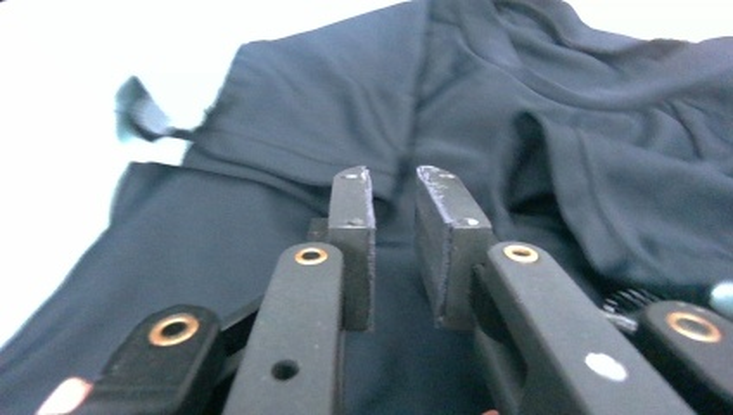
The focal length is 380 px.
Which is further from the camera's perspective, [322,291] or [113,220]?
[113,220]

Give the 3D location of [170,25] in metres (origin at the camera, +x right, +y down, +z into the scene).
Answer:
(-0.142, -0.132, 0.271)

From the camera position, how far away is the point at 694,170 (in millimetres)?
142

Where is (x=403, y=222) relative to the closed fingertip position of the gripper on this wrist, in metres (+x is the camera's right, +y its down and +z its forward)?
(0.005, -0.001, 0.024)

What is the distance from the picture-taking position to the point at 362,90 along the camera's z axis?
0.563ft

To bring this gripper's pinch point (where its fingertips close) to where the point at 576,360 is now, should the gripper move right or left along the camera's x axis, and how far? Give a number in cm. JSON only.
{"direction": "right", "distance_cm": 1.8}

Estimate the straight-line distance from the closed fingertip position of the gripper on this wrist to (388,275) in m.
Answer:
0.015

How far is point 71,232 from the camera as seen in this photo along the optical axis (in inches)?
5.94

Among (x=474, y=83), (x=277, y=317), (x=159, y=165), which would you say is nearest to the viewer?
(x=277, y=317)

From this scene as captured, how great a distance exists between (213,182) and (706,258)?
0.538 ft

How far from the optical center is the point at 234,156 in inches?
5.18

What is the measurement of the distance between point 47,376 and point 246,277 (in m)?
0.076

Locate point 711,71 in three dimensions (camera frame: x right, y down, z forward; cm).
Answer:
(15.0, -5.9, 16.2)

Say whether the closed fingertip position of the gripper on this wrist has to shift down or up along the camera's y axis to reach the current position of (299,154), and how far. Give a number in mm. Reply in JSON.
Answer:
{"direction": "up", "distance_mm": 25}

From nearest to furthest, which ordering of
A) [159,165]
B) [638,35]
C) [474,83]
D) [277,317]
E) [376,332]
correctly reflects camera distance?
[277,317]
[376,332]
[159,165]
[474,83]
[638,35]

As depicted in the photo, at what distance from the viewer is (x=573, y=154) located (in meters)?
0.147

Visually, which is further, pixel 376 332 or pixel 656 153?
pixel 656 153

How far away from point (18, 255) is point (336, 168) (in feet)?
0.454

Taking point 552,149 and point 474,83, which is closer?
point 552,149

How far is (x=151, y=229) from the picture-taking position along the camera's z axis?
5.34 inches

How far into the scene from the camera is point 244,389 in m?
0.047

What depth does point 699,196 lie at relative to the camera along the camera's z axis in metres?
0.134

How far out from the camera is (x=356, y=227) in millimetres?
79

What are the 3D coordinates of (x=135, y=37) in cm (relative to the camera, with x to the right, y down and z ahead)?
(-16.5, -12.2, 26.8)

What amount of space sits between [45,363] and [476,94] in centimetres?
20.1

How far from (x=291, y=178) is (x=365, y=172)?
3.5 centimetres

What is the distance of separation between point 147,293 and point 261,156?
0.062 meters
